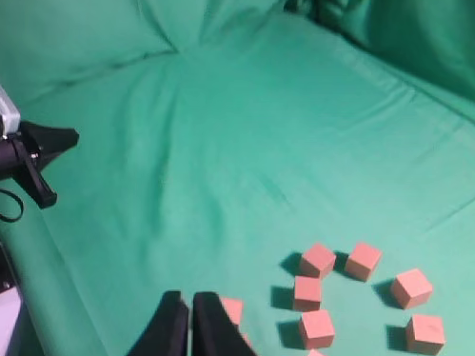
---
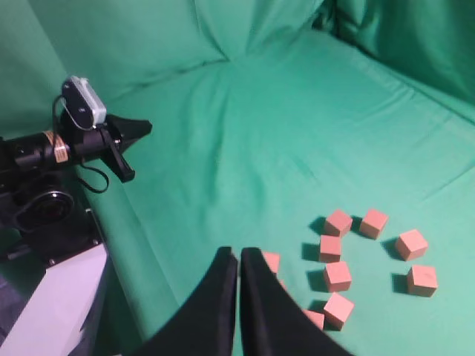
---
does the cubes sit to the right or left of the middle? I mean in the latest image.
right
